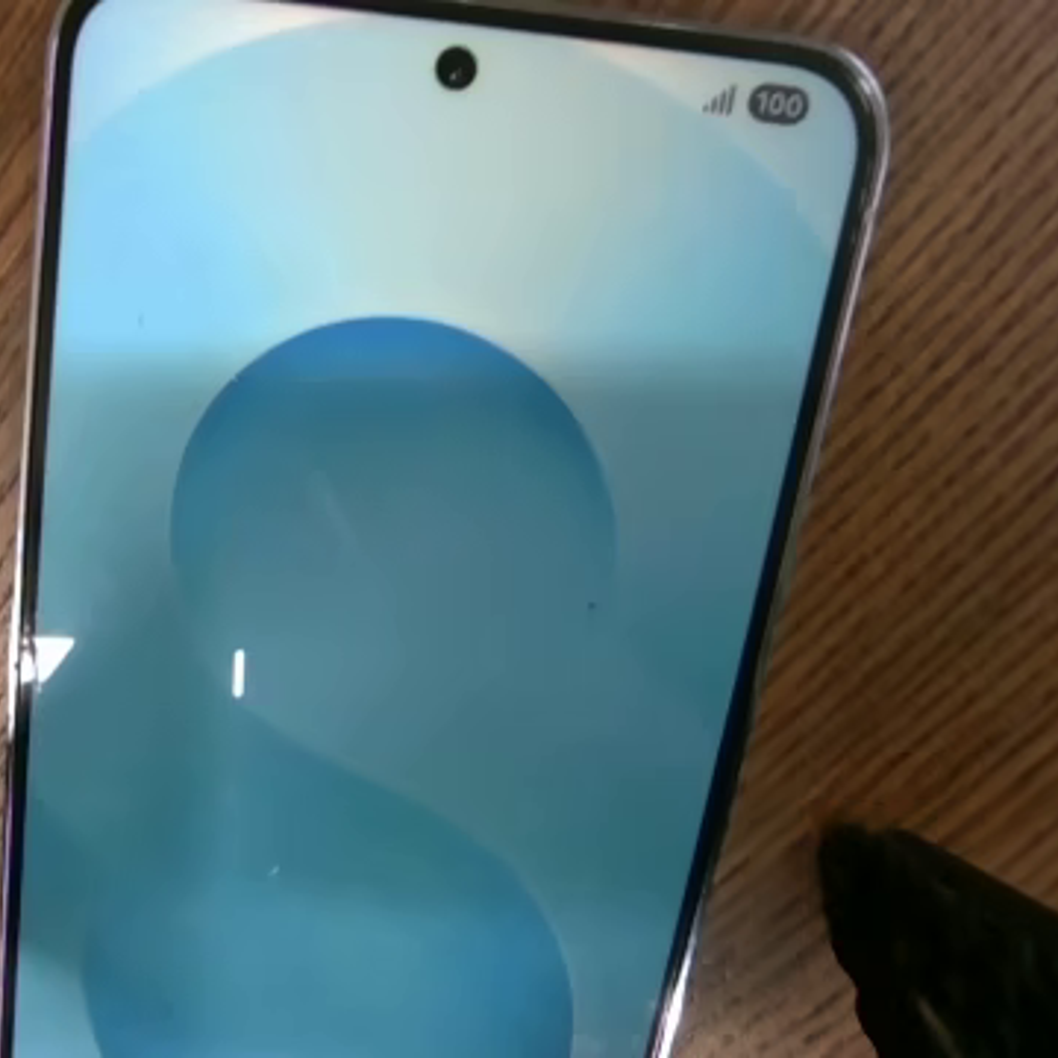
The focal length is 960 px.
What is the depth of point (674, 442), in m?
0.083
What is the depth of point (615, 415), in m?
0.084
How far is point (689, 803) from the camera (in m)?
0.091
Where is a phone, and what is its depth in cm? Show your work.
Location: (456, 236)
Endpoints: (20, 514), (780, 567)
Size in the image = sqrt((780 - 20)^2 + (567 - 514)^2) = 762 px
True size: about 7.1 cm
Depth = focal length * true size / size in the image = 960 * 7.1 / 762 = 8.9 cm
